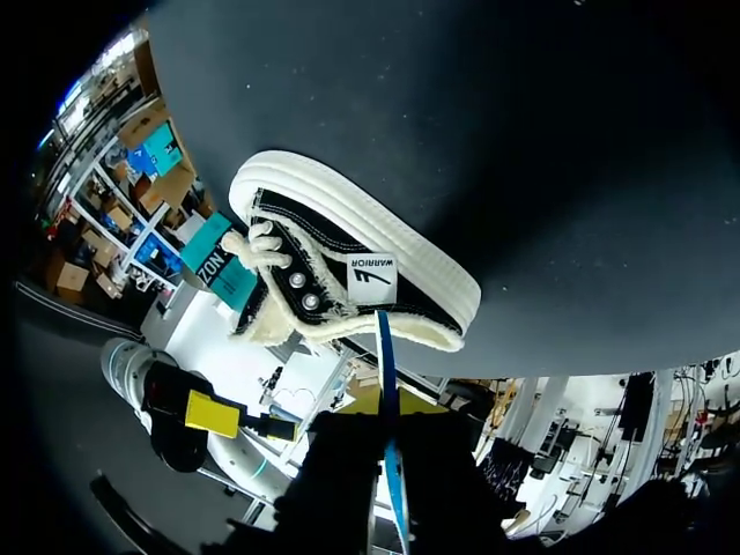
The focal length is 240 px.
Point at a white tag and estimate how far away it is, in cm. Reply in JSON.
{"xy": [371, 272], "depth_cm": 15.4}
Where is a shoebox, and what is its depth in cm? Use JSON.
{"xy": [216, 266], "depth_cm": 42.4}
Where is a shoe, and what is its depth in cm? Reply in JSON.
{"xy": [332, 259], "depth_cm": 15.7}
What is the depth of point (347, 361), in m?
1.416
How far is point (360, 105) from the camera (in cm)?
10.2
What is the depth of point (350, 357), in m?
1.437
